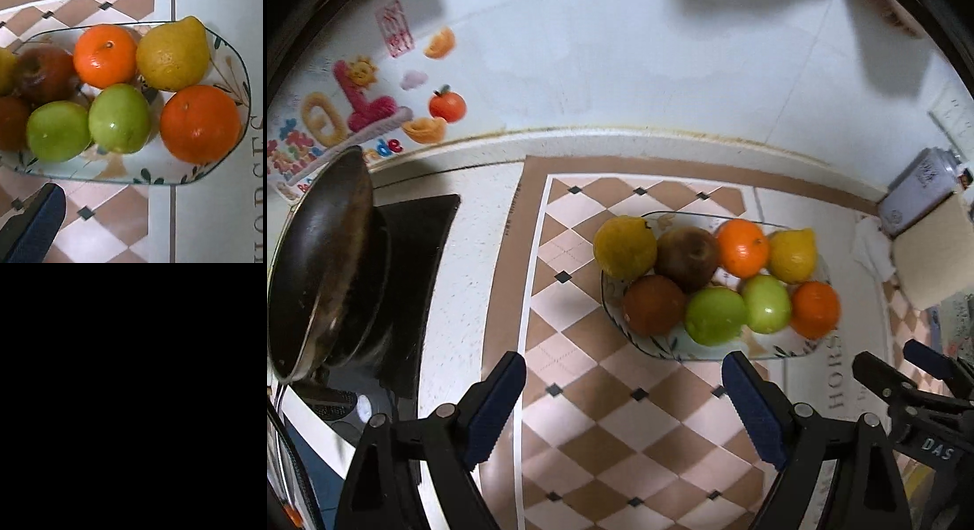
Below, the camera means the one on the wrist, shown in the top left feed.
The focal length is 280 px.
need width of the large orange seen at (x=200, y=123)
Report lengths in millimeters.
63 mm
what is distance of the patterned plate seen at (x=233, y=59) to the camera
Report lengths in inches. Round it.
10 in
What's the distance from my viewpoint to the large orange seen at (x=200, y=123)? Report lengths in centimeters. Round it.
20 cm
